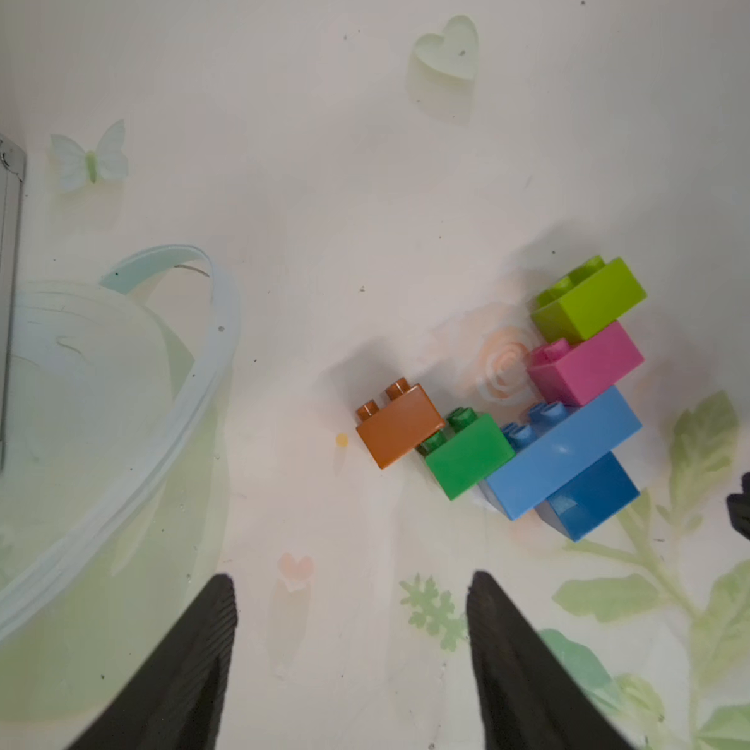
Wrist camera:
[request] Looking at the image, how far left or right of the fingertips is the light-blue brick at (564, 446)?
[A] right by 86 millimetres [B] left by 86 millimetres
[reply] A
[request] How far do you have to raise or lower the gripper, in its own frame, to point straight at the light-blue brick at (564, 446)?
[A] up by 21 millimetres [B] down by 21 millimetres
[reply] B
